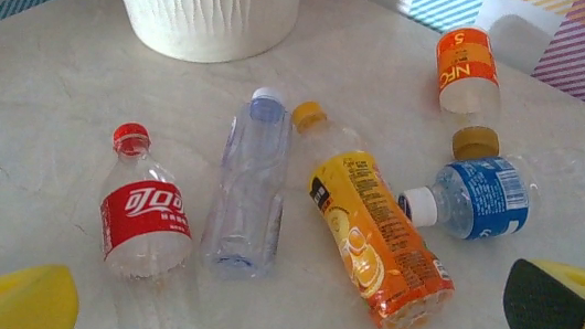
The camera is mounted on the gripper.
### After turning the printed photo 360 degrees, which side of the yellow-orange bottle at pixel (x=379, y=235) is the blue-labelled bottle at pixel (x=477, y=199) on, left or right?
right

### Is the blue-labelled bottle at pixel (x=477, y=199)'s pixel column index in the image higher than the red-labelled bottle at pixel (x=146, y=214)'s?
yes

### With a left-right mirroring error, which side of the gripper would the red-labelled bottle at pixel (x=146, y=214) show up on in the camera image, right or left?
right

